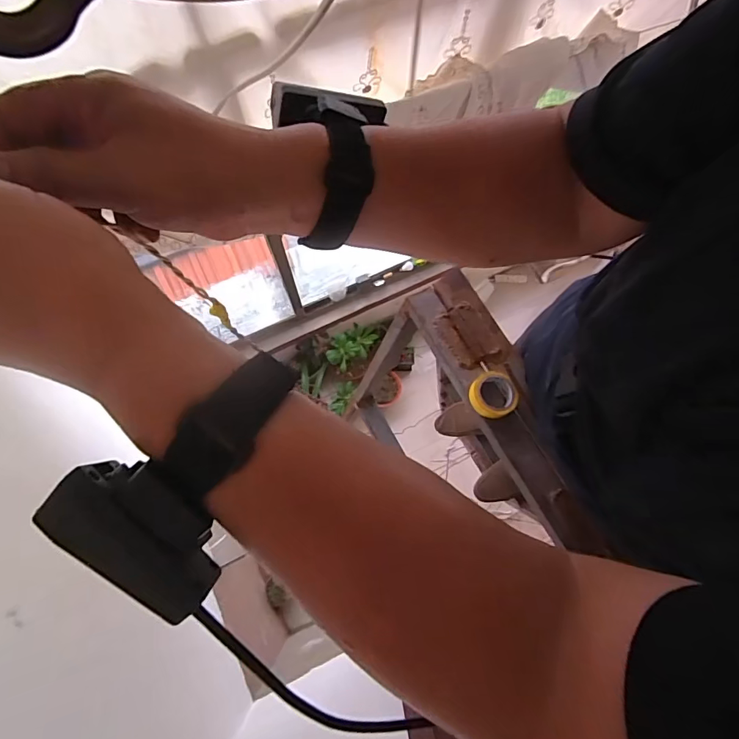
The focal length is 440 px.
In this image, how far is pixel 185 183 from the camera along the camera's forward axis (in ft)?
0.72

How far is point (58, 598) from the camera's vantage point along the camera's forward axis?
936 millimetres

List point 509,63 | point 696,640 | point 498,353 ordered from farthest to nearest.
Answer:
1. point 509,63
2. point 498,353
3. point 696,640

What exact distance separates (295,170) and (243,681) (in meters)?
1.90

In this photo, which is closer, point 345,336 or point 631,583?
point 631,583

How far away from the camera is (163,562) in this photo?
16.5cm

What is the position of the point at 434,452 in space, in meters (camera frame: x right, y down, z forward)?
(0.405, 0.516, 2.735)

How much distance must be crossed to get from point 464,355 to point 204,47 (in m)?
0.89

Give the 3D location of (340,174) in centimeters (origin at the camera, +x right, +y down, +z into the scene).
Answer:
(-1.6, -10.7, 24.2)

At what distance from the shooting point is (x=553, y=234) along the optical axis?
0.31 metres

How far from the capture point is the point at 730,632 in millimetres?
207

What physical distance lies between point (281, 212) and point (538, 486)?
0.41 metres

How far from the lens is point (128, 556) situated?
16.4 centimetres

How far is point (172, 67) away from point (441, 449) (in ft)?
7.58

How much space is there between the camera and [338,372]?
8.707 feet

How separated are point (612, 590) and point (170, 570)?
0.18 meters

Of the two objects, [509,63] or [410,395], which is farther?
[410,395]

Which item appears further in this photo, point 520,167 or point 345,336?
point 345,336

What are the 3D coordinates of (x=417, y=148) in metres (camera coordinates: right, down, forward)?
(0.029, -0.135, 0.267)

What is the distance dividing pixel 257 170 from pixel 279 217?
0.03m

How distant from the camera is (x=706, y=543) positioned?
0.776 ft

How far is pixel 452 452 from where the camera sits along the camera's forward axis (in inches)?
108.17

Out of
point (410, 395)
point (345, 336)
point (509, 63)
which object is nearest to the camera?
point (509, 63)
